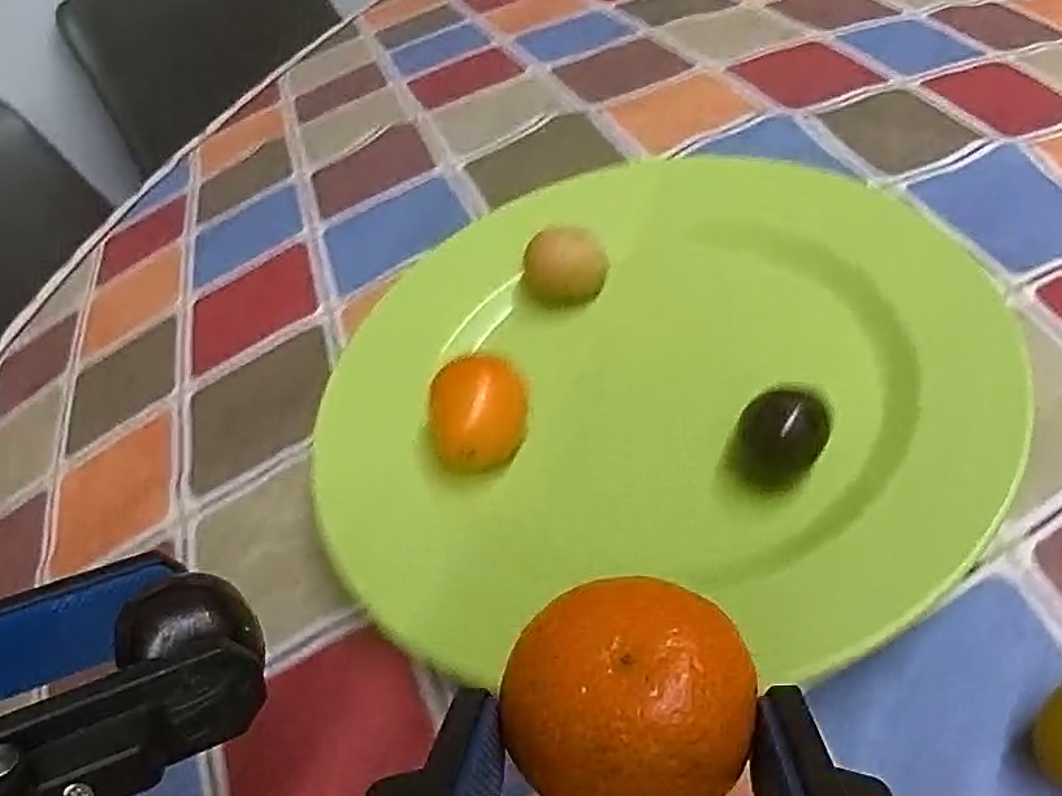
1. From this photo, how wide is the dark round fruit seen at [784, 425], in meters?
The dark round fruit seen at [784, 425]: about 0.024 meters.
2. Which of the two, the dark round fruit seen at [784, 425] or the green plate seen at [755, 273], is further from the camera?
The farther one is the green plate.
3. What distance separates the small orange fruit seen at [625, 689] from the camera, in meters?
Its depth is about 0.109 meters.
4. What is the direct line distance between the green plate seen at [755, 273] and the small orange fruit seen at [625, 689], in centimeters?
About 20.1 centimeters apart.
